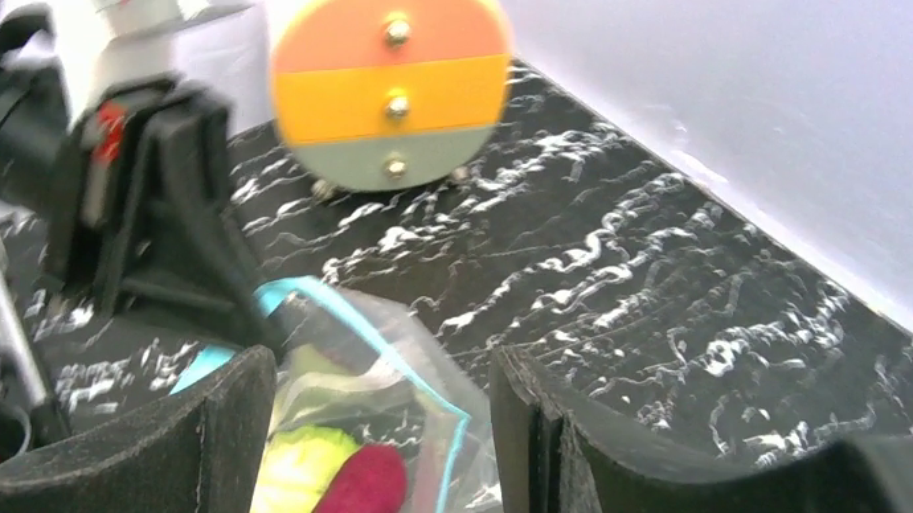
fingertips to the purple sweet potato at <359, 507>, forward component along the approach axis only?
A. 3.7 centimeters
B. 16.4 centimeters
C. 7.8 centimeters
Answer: A. 3.7 centimeters
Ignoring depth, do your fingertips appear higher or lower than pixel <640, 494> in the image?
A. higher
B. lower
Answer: A. higher
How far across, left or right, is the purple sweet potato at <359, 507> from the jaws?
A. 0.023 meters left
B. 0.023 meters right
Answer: A. 0.023 meters left
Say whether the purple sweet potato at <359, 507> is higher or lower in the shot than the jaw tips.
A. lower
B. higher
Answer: A. lower
